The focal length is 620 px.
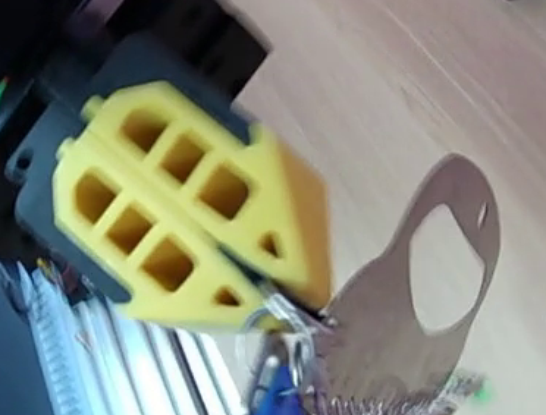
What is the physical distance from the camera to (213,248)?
0.127 metres

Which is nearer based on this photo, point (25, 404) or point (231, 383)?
point (231, 383)

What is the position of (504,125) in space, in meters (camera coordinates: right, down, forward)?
(0.180, -0.060, 0.448)

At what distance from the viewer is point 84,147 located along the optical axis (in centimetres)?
13.3

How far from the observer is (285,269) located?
4.90 inches

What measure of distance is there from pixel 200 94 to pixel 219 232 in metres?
0.030

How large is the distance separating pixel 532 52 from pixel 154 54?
41.4 cm

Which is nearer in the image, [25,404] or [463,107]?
[463,107]

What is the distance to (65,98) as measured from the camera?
13.8 centimetres

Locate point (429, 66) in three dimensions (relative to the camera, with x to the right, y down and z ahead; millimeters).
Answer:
(131, -114, 490)

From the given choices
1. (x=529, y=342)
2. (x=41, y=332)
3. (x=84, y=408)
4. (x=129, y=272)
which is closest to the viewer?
(x=129, y=272)

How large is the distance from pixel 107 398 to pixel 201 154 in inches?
16.18

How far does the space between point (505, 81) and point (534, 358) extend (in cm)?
21.4

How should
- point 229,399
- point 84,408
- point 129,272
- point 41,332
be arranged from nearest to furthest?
1. point 129,272
2. point 229,399
3. point 84,408
4. point 41,332

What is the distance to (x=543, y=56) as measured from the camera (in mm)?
453

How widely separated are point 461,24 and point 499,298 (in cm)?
23.2

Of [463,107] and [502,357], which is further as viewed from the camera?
[463,107]

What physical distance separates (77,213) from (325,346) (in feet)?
0.201

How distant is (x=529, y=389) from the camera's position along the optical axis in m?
0.375

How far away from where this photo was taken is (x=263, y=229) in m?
0.125

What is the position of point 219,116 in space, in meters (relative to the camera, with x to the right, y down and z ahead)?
(-0.011, -0.019, 0.129)

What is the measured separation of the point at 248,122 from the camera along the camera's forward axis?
0.128 meters

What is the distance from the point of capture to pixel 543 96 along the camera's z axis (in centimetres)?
44.2
